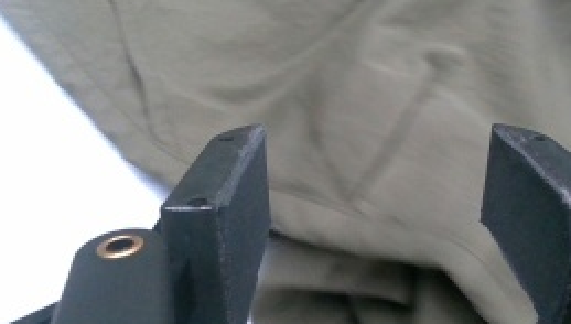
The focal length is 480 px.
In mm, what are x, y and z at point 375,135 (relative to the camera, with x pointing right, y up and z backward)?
(40, 11, -207)

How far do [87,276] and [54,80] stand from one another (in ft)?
0.538

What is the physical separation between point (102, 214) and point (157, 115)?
48mm

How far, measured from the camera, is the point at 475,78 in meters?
0.241

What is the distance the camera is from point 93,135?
0.659 ft

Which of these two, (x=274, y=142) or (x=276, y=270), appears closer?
(x=276, y=270)

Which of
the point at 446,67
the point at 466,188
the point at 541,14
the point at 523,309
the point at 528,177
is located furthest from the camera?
the point at 541,14

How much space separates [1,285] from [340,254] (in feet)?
0.370

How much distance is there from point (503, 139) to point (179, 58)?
164 mm

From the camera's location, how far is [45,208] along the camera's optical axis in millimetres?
181

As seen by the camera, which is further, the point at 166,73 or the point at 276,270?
the point at 166,73

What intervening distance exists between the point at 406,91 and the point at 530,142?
4.93 inches

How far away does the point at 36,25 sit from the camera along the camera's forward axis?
0.748ft

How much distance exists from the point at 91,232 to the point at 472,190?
0.149 m

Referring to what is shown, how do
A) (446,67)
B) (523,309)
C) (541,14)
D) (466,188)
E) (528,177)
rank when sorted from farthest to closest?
(541,14) → (446,67) → (466,188) → (523,309) → (528,177)

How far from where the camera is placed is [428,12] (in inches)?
10.28

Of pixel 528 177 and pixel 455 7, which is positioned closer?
pixel 528 177

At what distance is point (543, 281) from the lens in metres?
0.083

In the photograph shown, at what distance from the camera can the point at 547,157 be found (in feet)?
0.292

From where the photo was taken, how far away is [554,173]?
0.270ft

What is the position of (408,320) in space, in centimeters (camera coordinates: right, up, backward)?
(4.5, -5.8, -16.8)

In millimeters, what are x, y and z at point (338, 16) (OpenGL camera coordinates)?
(29, 77, -258)

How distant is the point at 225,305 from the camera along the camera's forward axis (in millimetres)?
83
